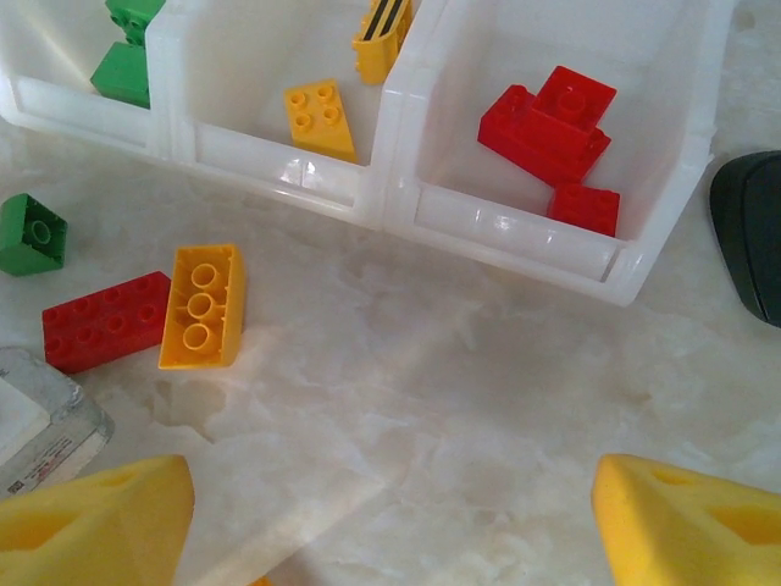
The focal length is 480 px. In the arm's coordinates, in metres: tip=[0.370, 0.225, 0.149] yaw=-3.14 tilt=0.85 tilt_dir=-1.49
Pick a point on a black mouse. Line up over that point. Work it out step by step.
Black mouse: at (747, 232)
Going straight down, the gripper lands at: (419, 491)
Error right in the image ≈ 0.161 m
Error up in the image ≈ 0.112 m
Image right, in the arm's axes = (cos(yaw), sin(yaw)) = (cos(-3.14), sin(-3.14)) = (-1.000, -0.002)
Image up, in the arm's axes = (-sin(yaw), cos(yaw)) = (0.002, -1.000)
Move = error right · image right + error up · image up = 0.161 · (-1.000, -0.002) + 0.112 · (0.002, -1.000) = (-0.161, -0.112) m
New position = tip + move = (0.370, 0.225) + (-0.161, -0.112) = (0.209, 0.113) m
Distance to move = √((-0.161)² + (-0.112)²) = 0.196 m
Lined up before moving (within 0.02 m)? 0.196 ≥ 0.02, so no
